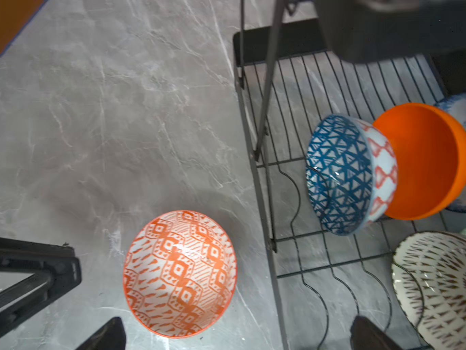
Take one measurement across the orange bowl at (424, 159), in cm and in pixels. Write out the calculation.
True size ≈ 10.0 cm
Opposite edges: (417, 103), (433, 214)
Size in pixels = √((433 − 417)² + (214 − 103)²) = 112 px
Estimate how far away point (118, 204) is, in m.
0.31
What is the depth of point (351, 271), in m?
0.28
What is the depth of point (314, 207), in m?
0.29
